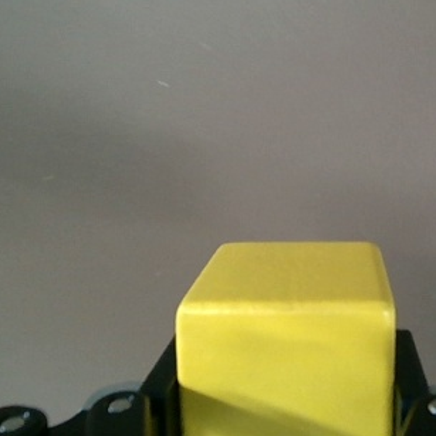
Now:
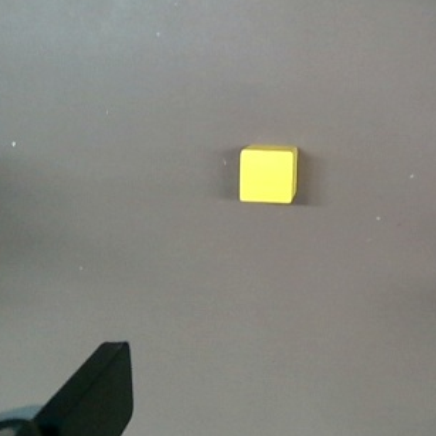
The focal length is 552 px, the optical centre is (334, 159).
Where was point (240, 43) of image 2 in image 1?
[289, 136]
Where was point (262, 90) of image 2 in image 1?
[301, 218]
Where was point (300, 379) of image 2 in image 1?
out of view
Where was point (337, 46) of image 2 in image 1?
out of view
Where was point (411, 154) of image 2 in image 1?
out of view
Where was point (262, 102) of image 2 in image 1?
[294, 237]
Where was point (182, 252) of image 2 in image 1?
hidden
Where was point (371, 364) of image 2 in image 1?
out of view
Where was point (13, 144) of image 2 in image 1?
out of view
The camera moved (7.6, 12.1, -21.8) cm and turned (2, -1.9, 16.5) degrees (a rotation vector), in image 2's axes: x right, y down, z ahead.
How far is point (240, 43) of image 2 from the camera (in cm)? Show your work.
In image 1: (289, 136)
Lens distortion: small
With the camera's turn undone = (289, 136) rotated by (-2, 1.9, -16.5) degrees = (305, 166)
Shift in y = 166 - 43 = 123 px
Pixels from centre = 166 - 159 = 7 px
Depth = (focal length * move down - pixels from centre * move ahead) / shift = (552 * 12.1 - 7 * (-21.8)) / 123 = (6679.2 - (-152.6)) / 123 = 6831.8 / 123 = 55.5 cm
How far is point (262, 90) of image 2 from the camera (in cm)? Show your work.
In image 1: (301, 218)
Lens distortion: small
With the camera's turn undone = (301, 218) rotated by (-2, 1.9, -16.5) degrees = (340, 242)
Shift in y = 242 - 90 = 152 px
Pixels from centre = 242 - 159 = 83 px
Depth = (focal length * move down - pixels from centre * move ahead) / shift = (552 * 12.1 - 83 * (-21.8)) / 152 = (6679.2 - (-1809.4)) / 152 = 8488.6 / 152 = 55.8 cm
